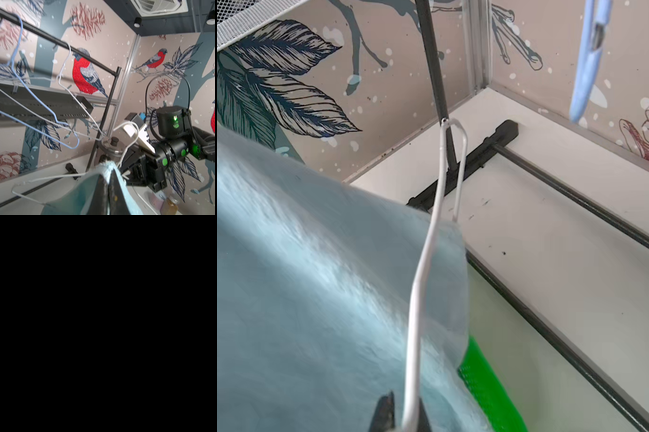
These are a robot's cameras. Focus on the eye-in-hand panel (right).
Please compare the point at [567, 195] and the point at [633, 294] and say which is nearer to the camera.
point at [633, 294]
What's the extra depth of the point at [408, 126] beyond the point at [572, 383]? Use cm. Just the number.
38.2
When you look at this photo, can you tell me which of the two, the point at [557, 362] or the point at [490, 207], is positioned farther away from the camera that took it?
point at [490, 207]
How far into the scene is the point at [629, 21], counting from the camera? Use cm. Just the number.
50.6
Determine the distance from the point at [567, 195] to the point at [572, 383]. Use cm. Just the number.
27.0
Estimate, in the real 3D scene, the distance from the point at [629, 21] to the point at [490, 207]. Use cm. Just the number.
31.5
